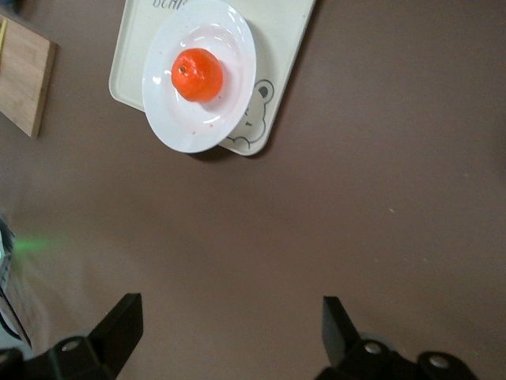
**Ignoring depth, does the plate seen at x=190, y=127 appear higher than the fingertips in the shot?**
Yes

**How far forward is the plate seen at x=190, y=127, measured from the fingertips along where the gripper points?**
34.5 cm

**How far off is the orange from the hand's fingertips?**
35.2 cm

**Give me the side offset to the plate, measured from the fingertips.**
Left: 8.9 cm

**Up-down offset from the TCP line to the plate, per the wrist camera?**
Up: 12.4 cm

